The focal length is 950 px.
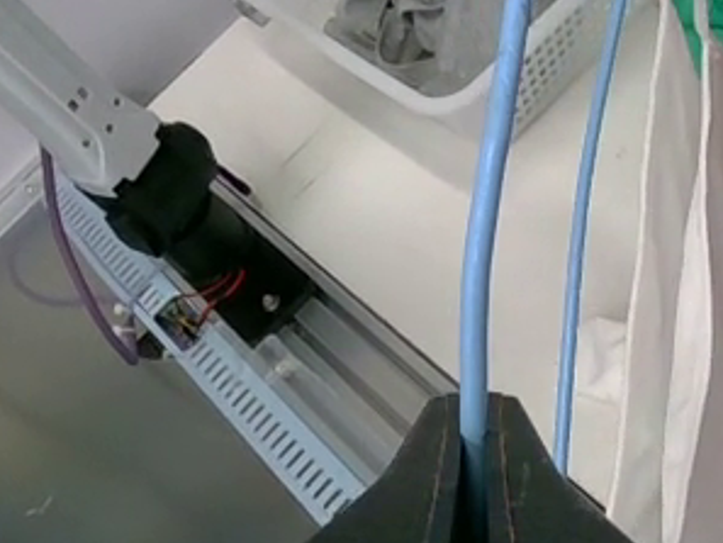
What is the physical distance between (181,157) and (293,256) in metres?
0.12

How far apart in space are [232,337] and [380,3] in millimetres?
301

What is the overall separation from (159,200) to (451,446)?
23.74 inches

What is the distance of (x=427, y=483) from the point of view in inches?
4.01

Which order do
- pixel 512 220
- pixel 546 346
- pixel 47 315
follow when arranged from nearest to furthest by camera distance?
pixel 546 346, pixel 512 220, pixel 47 315

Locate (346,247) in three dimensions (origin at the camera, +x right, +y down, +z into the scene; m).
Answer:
(-0.010, -0.019, 0.757)

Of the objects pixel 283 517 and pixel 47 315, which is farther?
pixel 47 315

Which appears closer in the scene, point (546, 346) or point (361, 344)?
point (546, 346)

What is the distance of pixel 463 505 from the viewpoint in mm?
100

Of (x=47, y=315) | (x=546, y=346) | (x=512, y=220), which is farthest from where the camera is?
(x=47, y=315)

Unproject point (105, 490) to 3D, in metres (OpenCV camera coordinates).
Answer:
(-0.191, 0.166, 0.740)

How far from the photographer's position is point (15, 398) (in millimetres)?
842

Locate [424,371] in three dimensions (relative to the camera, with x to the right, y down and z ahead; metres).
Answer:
(0.045, 0.069, 0.657)

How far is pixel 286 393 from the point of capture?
70.4 cm

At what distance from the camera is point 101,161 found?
0.66 meters

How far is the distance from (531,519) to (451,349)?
1.879ft

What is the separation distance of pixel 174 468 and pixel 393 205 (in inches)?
10.21

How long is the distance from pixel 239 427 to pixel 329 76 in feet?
1.12

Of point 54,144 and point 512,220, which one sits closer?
point 54,144

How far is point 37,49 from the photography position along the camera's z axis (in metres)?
0.60

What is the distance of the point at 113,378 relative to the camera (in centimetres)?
80.0

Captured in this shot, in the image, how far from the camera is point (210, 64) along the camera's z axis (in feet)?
3.19

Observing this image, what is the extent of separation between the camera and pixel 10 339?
34.92 inches
